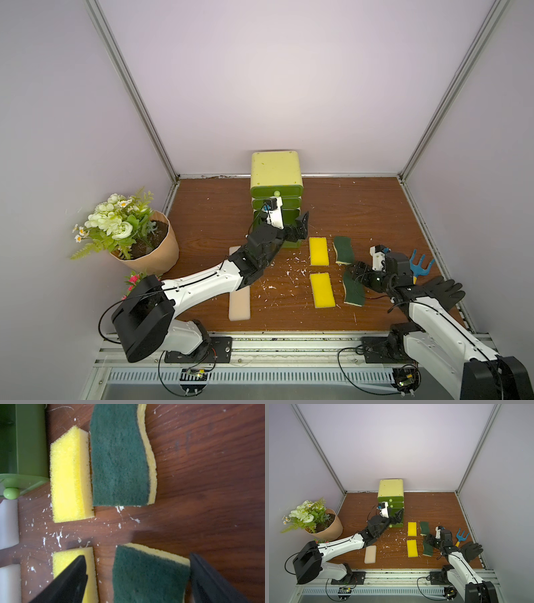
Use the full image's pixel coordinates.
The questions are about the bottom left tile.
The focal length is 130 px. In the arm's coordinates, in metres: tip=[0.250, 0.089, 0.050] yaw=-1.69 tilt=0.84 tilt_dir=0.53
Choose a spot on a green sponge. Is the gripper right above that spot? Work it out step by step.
Green sponge: at (151, 576)
Where the gripper would land: (141, 557)
Offset right in the picture ~ 0.008 m
Offset up in the picture ~ -0.011 m
Picture right, in the arm's axes = (cos(yaw), sin(yaw)) = (cos(-1.69), sin(-1.69)) = (-0.119, -0.993)
Picture up, in the arm's axes = (-sin(yaw), cos(yaw)) = (0.993, -0.119)
Move = offset right * picture right + offset up * picture up = 0.008 * (-0.119, -0.993) + (-0.011) * (0.993, -0.119) = (-0.012, -0.007) m
New position = tip + move = (0.250, 0.089) + (-0.012, -0.007) = (0.238, 0.082) m
Length of the move = sqrt((-0.012)**2 + (-0.007)**2) = 0.014 m
Lined up (within 0.02 m)? 0.014 < 0.02, so yes
